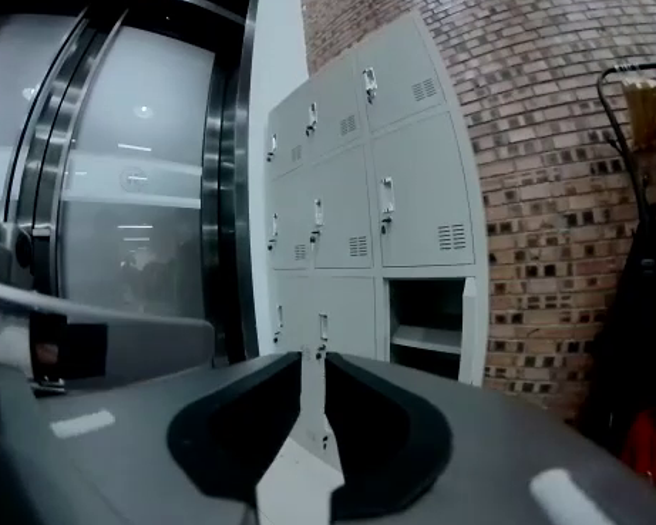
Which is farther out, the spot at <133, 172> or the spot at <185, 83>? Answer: the spot at <185, 83>
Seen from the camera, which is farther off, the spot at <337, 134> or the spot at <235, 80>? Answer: the spot at <235, 80>
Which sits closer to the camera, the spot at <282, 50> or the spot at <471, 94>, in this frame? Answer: the spot at <471, 94>
